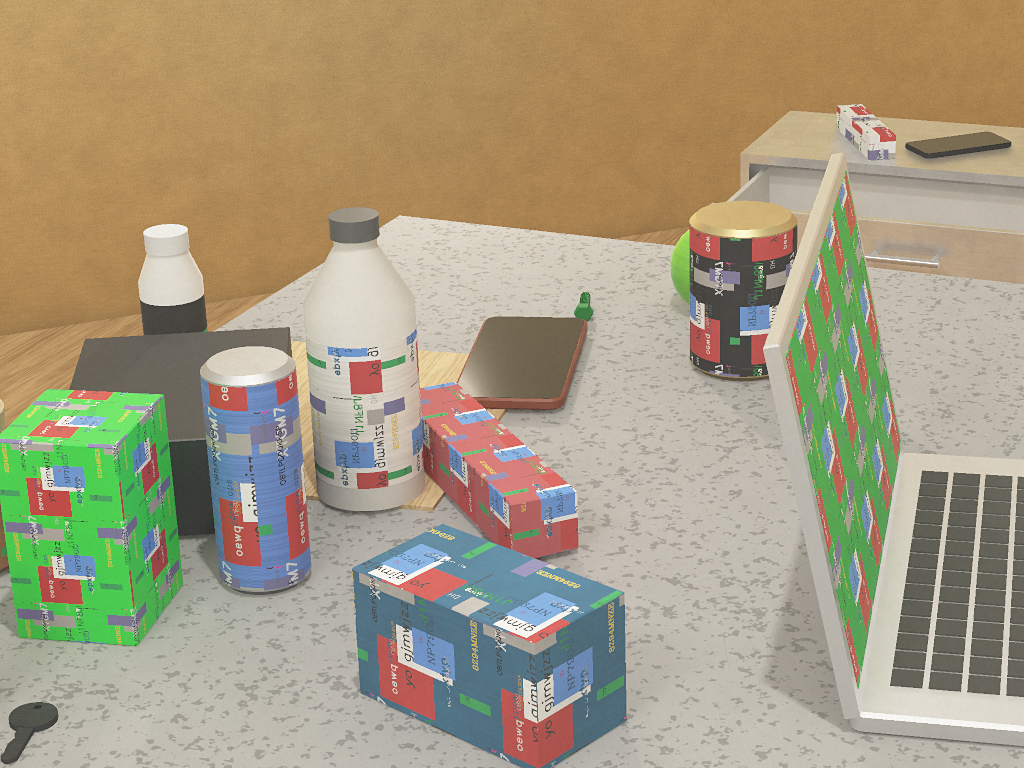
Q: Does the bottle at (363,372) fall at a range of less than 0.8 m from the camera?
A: no
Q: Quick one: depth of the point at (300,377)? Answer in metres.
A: Approximately 1.54 m.
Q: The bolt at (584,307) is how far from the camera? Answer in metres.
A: Roughly 1.63 m.
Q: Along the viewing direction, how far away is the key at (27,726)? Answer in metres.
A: The camera is 1.11 m from the key at (27,726).
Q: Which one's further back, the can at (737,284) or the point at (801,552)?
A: Farther: the can at (737,284)
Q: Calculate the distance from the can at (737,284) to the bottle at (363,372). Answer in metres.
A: The distance is about 0.31 m.
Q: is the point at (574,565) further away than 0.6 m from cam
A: yes
